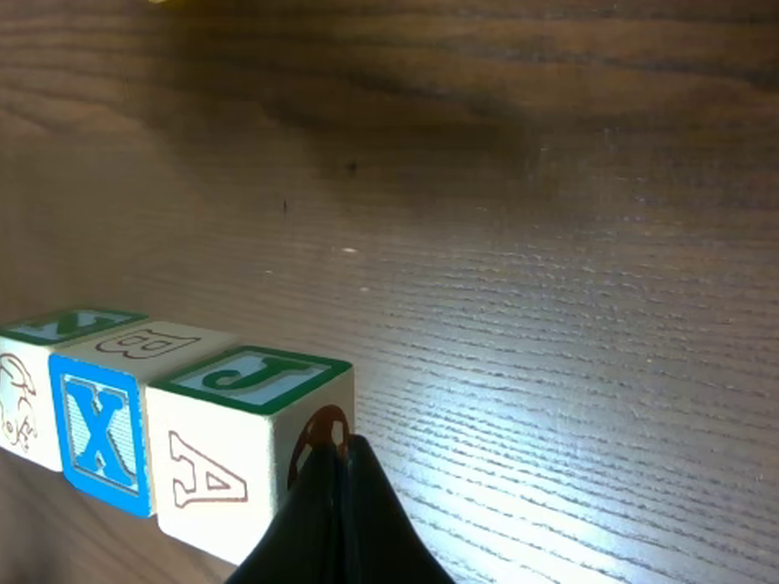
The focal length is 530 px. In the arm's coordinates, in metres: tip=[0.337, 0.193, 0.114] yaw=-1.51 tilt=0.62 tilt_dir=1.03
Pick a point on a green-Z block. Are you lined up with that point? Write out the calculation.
Green-Z block: at (253, 379)
Going straight down, the gripper lands at: (493, 356)
Offset right in the image ≈ -0.015 m
Offset up in the image ≈ 0.017 m, ignoring height (the point only appears below the landing spot because of the viewpoint)
Image right, in the arm's axes = (cos(yaw), sin(yaw)) = (cos(-1.51), sin(-1.51)) = (0.061, -0.998)
Image up, in the arm's axes = (-sin(yaw), cos(yaw)) = (0.998, 0.061)
Move = offset right · image right + offset up · image up = -0.015 · (0.061, -0.998) + 0.017 · (0.998, 0.061) = (0.016, 0.016) m
New position = tip + move = (0.337, 0.193) + (0.016, 0.016) = (0.353, 0.209) m
Distance to move = √(0.016² + 0.016²) = 0.023 m
Lined up (within 0.02 m)? 0.023 ≥ 0.02, so no
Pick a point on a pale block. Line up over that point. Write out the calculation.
Pale block: at (17, 345)
Going straight down, the gripper lands at: (493, 356)
Offset right in the image ≈ -0.072 m
Offset up in the image ≈ 0.019 m
Image right, in the arm's axes = (cos(yaw), sin(yaw)) = (cos(-1.51), sin(-1.51)) = (0.061, -0.998)
Image up, in the arm's axes = (-sin(yaw), cos(yaw)) = (0.998, 0.061)
Move = offset right · image right + offset up · image up = -0.072 · (0.061, -0.998) + 0.019 · (0.998, 0.061) = (0.015, 0.073) m
New position = tip + move = (0.337, 0.193) + (0.015, 0.073) = (0.352, 0.266) m
Distance to move = √(0.015² + 0.073²) = 0.075 m
Lined up already (within 0.02 m)? 0.075 ≥ 0.02, so no
